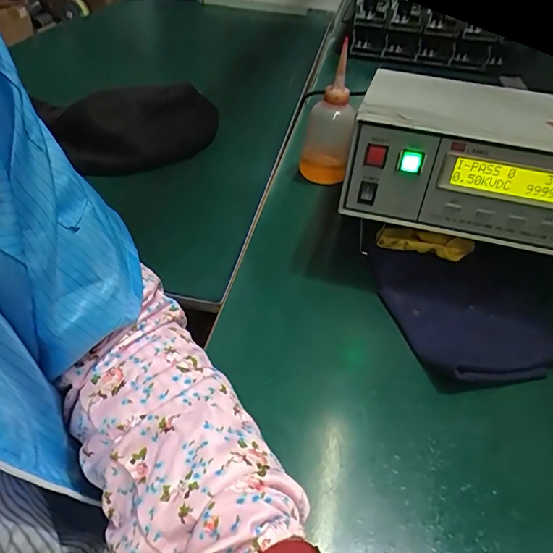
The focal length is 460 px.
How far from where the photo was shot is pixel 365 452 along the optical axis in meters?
0.32

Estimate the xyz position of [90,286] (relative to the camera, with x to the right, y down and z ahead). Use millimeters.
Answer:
(-112, 6, 274)

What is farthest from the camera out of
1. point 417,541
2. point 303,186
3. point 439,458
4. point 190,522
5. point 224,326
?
point 303,186

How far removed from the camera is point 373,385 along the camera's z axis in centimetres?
37.6

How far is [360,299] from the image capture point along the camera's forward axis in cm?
44.8

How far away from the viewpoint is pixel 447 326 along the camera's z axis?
40.9cm

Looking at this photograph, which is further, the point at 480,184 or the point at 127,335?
the point at 480,184

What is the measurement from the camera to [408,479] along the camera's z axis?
1.021 feet

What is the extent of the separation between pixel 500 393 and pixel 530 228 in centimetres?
14.3

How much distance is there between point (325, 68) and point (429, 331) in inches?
38.41

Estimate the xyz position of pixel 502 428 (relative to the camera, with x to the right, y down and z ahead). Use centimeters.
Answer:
(16.8, 11.3, 34.1)

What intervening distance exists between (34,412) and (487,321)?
365 mm

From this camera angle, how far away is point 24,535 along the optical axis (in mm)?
250

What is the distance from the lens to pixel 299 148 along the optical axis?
633 millimetres

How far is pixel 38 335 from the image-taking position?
0.844 feet

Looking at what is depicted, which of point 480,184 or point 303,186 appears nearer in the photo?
point 480,184

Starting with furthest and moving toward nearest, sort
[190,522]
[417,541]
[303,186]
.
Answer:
[303,186] > [417,541] > [190,522]

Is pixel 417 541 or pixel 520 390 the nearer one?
pixel 417 541

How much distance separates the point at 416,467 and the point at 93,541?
25.1 cm

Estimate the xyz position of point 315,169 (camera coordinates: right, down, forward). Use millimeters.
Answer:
(52, -145, 616)

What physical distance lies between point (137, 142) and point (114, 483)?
0.47 m

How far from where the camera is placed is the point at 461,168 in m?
0.39

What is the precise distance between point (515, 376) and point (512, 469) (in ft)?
0.28
